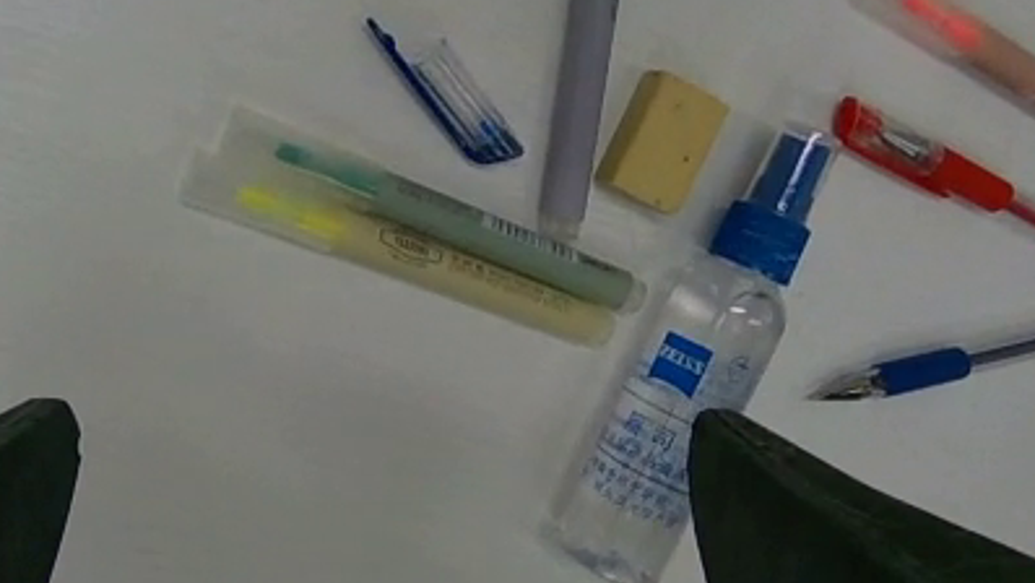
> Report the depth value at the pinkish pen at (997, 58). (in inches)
11.2
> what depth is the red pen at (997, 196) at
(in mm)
298
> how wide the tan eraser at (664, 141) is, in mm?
24
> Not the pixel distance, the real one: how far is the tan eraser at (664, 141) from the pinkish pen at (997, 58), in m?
0.107
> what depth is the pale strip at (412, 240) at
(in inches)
10.1
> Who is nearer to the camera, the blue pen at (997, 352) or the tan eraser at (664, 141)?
tan eraser
